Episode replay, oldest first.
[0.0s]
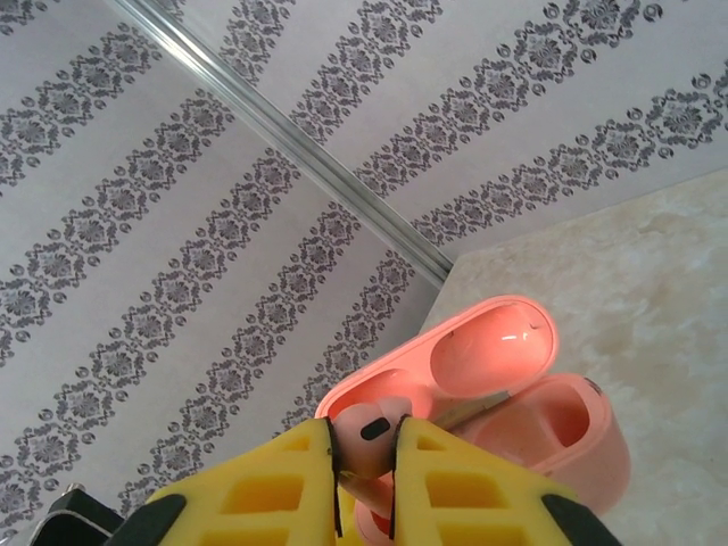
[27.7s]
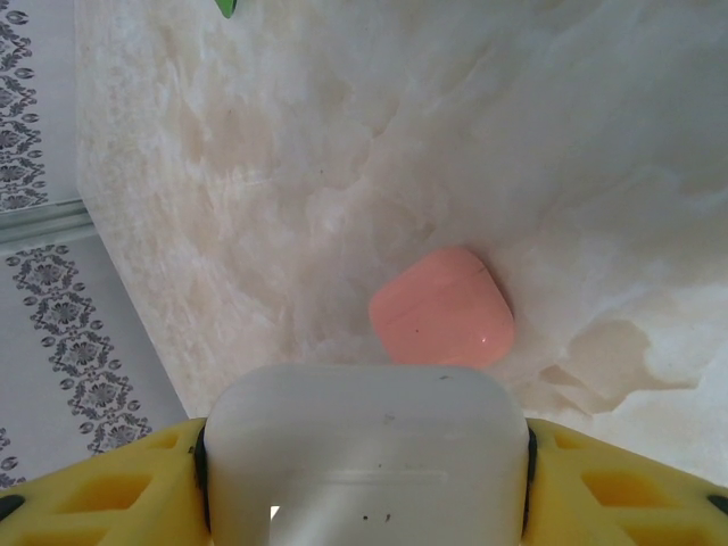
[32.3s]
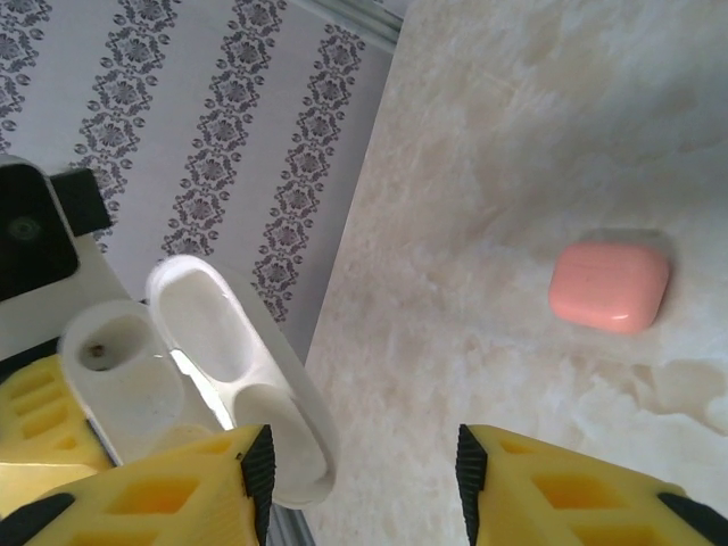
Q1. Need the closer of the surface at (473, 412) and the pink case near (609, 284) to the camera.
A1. It looks like the pink case near (609, 284) is nearer.

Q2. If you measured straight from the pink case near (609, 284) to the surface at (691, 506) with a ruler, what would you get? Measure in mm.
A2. They're about 173 mm apart.

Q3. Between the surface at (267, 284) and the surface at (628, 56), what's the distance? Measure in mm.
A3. Estimated: 547 mm.

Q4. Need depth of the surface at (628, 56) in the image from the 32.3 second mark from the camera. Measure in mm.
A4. Maybe 266 mm.

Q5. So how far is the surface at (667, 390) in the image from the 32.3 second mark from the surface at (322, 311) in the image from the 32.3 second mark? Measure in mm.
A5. Close to 503 mm.

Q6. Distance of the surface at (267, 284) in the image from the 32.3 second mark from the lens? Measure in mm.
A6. It's 694 mm away.

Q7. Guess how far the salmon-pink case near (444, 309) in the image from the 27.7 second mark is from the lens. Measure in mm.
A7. 154 mm.

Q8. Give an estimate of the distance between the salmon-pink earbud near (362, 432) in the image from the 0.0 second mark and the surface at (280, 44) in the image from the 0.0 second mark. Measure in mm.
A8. approx 633 mm

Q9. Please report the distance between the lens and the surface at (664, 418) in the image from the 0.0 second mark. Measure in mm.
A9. Around 332 mm.

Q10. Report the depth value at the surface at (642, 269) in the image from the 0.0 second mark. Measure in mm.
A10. Around 440 mm.

